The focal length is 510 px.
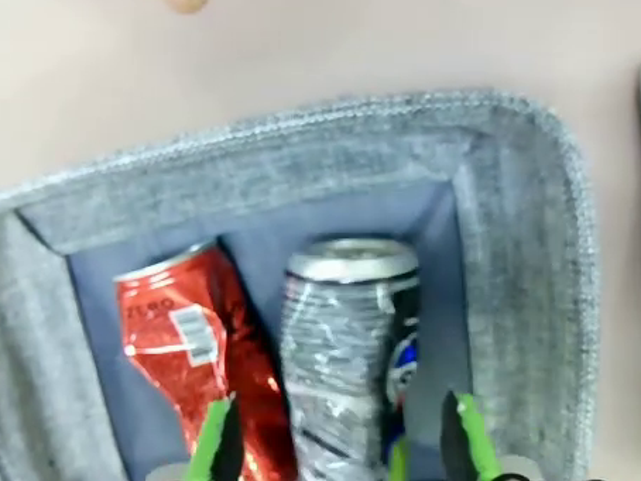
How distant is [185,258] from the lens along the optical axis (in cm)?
21.2

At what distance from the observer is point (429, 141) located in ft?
0.710

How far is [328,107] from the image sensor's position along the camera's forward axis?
15.4 centimetres

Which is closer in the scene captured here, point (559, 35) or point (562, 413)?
point (562, 413)

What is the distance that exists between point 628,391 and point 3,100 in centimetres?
38.6

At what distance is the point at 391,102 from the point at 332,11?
9.9cm

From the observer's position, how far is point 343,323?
18.6 cm

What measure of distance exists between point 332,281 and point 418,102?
0.232 feet

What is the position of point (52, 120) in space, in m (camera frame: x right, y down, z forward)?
(-0.147, -0.070, 0.258)

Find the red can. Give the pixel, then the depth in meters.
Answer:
(192, 357), 0.215 meters

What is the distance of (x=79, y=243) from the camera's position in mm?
259

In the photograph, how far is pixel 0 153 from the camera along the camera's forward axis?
267mm

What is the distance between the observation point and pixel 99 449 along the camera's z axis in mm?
277

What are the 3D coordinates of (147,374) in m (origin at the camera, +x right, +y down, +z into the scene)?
(-0.077, 0.059, 0.217)

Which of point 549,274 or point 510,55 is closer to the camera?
point 549,274

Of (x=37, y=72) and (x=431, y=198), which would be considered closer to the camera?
(x=431, y=198)

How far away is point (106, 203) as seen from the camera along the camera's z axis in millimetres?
250

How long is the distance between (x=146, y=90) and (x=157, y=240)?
0.077 metres

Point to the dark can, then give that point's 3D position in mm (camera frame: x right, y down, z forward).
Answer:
(345, 347), at (9, 39, 187)
